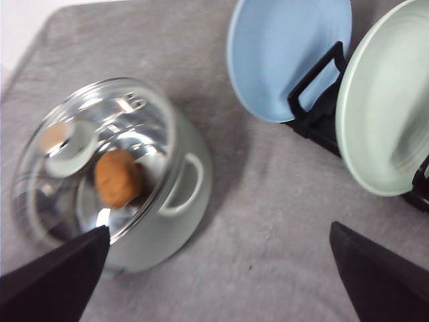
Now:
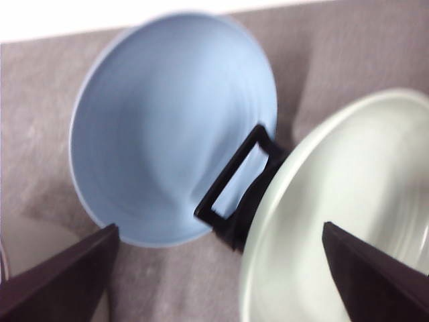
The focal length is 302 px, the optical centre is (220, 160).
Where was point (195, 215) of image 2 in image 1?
[287, 99]
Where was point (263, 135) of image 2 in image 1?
[340, 50]
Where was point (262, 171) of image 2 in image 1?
[334, 82]
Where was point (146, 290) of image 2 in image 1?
[237, 164]
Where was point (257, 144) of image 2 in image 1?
[333, 59]
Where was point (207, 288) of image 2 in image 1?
[284, 161]
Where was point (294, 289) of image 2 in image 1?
[362, 124]
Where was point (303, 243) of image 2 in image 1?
[371, 93]
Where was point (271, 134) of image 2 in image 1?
[345, 54]
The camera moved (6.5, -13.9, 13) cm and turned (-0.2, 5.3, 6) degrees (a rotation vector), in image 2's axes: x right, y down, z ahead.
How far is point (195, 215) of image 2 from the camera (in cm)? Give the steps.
Match in image 1: (287, 99)
Lens distortion: small
Without the rotation = (287, 99) rotated by (0.2, -5.3, -6) degrees = (252, 94)
Parallax in y = 94 - 215 = -121 px
Pixels from centre = 94 - 160 = -66 px
Depth = (focal length * move down - pixels from centre * move ahead) / parallax = (302 * (-13.9) - (-66) * 13) / (-121) = (-4197.8 - (-858)) / (-121) = -3339.8 / (-121) = 27.6 cm
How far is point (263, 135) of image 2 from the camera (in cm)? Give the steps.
Match in image 1: (340, 50)
Lens distortion: small
Without the rotation = (340, 50) rotated by (0.2, -5.3, -6) degrees = (297, 42)
Parallax in y = 42 - 135 = -93 px
Pixels from centre = 42 - 160 = -118 px
Depth = (focal length * move down - pixels from centre * move ahead) / parallax = (302 * (-13.9) - (-118) * 13) / (-93) = (-4197.8 - (-1534)) / (-93) = -2663.8 / (-93) = 28.6 cm
